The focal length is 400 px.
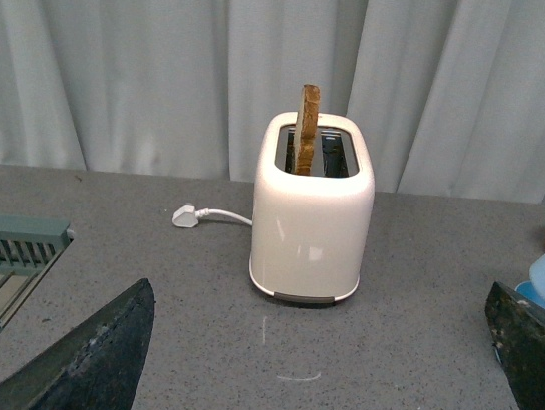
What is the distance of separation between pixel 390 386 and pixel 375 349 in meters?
0.045

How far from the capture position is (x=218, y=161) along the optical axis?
0.724 m

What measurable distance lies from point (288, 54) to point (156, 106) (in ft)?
0.779

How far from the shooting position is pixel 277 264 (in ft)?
1.436

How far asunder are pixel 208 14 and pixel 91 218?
0.357 meters

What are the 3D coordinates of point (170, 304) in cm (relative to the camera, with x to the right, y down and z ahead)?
(-11.9, 11.7, 46.5)

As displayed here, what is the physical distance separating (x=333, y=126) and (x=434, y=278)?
243 mm

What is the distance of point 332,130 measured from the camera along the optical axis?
20.26 inches

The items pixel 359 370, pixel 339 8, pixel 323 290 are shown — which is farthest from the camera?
pixel 339 8

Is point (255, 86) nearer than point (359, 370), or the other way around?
point (359, 370)

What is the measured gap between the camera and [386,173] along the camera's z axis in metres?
0.706

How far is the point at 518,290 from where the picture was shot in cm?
39.1

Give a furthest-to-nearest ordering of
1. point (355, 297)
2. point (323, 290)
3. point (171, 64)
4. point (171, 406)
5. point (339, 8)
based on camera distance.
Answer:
point (171, 64) → point (339, 8) → point (355, 297) → point (323, 290) → point (171, 406)

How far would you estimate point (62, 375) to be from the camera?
0.065m

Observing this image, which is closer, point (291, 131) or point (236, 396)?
point (236, 396)

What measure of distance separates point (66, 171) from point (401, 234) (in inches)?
23.94

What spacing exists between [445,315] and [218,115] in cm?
46.4

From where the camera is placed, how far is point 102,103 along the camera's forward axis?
0.690 metres

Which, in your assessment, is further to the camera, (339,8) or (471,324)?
(339,8)

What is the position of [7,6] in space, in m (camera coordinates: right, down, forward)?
(-0.390, -0.292, 0.602)

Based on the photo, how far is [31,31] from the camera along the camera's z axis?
0.615 metres

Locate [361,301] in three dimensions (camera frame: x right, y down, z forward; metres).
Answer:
(0.109, 0.118, 0.480)

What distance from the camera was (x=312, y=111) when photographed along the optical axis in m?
0.392
